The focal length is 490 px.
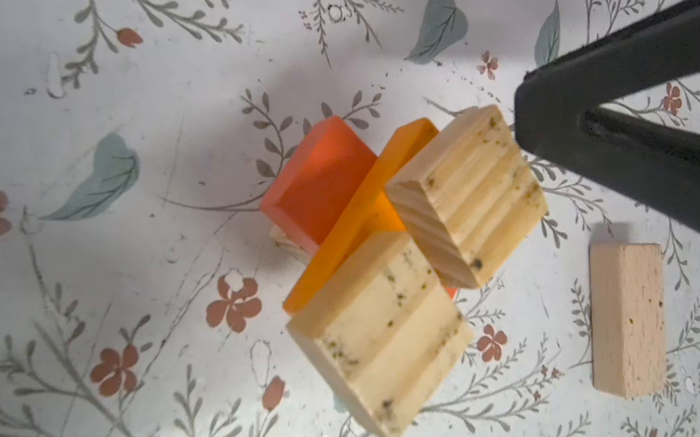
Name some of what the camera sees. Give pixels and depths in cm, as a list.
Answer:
- plain tan block (627, 319): 21.6 cm
- orange block (362, 218): 11.8 cm
- red-orange block (316, 184): 12.7 cm

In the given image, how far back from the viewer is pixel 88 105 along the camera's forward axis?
0.417 feet

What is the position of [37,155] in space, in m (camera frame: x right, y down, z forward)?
(-0.081, -0.015, 0.121)

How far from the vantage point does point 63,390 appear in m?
0.122

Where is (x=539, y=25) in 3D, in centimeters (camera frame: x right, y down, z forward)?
(8.0, -7.8, 21.7)

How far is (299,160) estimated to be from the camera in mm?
130

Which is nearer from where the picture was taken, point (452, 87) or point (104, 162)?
point (104, 162)

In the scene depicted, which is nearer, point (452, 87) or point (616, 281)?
point (452, 87)

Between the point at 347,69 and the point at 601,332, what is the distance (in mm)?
154

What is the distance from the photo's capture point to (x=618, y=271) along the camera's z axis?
0.216 m

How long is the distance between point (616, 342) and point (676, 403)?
0.071m

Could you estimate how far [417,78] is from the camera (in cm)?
18.3

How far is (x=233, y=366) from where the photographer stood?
0.145m

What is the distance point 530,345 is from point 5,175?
0.631 feet

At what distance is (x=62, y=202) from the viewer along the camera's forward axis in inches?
4.86

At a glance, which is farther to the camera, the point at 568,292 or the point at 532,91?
the point at 568,292

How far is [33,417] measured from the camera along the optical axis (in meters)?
0.119
